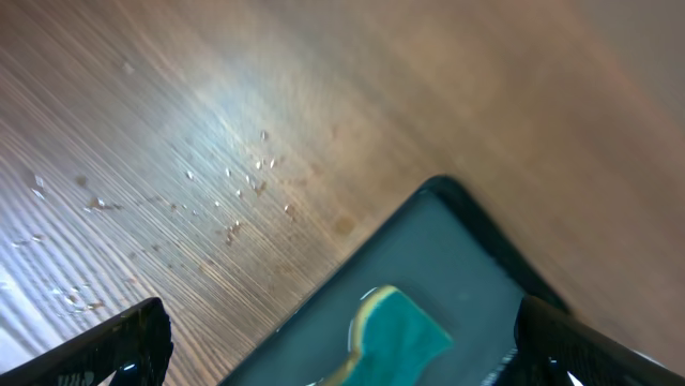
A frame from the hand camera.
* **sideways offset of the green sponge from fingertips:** Right by 44 mm.
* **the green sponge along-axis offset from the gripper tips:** 123 mm.
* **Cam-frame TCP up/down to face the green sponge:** Down.
